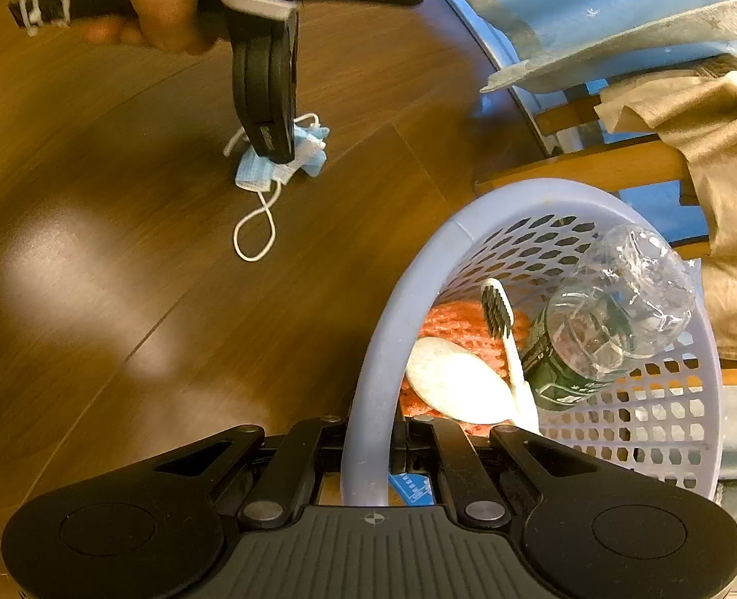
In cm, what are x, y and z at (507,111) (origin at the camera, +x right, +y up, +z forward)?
(25.1, 34.4, 59.8)

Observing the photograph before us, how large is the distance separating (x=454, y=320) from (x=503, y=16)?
0.659 m

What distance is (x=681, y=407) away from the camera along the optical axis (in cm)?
16.5

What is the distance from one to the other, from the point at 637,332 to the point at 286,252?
241 millimetres

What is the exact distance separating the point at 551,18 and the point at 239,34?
0.688 meters

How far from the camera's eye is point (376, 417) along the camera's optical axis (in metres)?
0.094

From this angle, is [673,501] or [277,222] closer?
[673,501]

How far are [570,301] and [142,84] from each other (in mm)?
319

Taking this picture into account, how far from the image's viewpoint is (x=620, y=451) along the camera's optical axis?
0.622ft

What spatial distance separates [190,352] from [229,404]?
45 mm

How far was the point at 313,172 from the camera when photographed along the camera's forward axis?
0.300m

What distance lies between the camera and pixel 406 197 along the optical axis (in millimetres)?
385

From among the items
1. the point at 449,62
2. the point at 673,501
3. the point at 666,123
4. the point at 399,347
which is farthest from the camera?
the point at 449,62

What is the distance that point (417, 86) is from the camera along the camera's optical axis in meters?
0.430

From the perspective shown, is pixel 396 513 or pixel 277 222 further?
pixel 277 222

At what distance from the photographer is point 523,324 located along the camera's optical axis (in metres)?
0.191

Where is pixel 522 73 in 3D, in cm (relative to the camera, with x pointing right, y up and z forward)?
(19.9, 29.8, 40.2)

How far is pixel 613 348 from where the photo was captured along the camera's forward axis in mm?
140

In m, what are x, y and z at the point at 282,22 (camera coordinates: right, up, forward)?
(-0.030, 0.096, 0.103)

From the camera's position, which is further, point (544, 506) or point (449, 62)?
point (449, 62)

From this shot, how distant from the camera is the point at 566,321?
0.515 ft

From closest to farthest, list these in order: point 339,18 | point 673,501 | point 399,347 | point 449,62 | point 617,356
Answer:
point 673,501
point 399,347
point 617,356
point 339,18
point 449,62

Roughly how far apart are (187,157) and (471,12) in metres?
0.665
